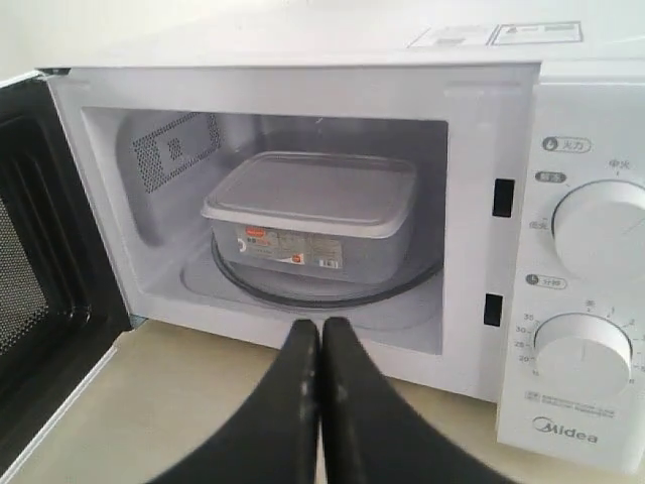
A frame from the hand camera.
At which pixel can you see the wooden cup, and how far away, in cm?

This image doesn't seem to have a wooden cup in it.

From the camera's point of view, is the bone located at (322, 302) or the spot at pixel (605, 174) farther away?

I'd need a view that shows the bone, and this one doesn't.

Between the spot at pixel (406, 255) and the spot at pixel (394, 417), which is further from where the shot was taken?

the spot at pixel (406, 255)

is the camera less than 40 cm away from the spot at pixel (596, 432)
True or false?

true

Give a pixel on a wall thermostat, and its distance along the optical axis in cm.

I can't spot any wall thermostat.

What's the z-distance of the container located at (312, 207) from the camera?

41.7 cm

